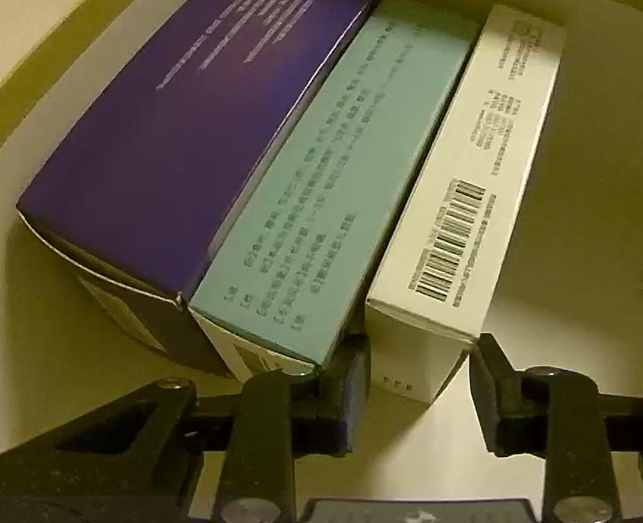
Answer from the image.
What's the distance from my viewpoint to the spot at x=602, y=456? 0.065 metres.
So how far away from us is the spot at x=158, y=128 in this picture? 0.166 metres.
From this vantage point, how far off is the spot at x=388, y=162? 0.163 metres.
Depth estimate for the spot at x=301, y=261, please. 0.151 metres.
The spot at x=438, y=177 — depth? 0.156 metres.
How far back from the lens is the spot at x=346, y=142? 0.168 metres.
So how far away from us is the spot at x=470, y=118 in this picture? 0.165 metres.
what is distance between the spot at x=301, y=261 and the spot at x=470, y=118 0.068 metres.
